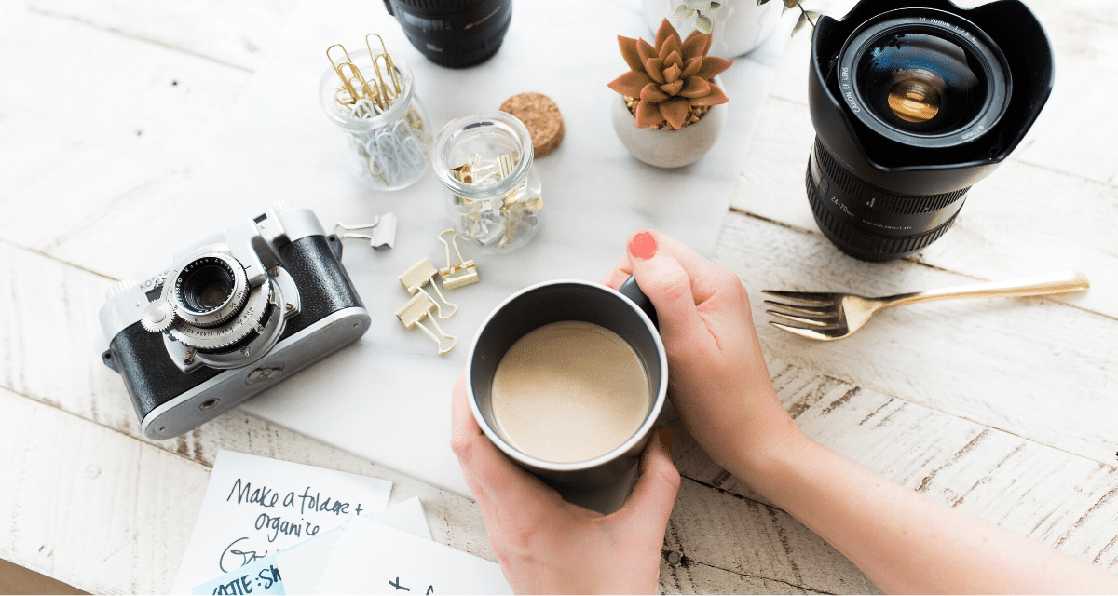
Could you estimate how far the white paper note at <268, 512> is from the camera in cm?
~44.7 cm
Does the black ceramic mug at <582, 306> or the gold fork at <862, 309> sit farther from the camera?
the gold fork
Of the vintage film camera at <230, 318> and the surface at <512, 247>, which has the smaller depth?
the vintage film camera at <230, 318>
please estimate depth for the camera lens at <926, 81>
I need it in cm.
~37.6 cm
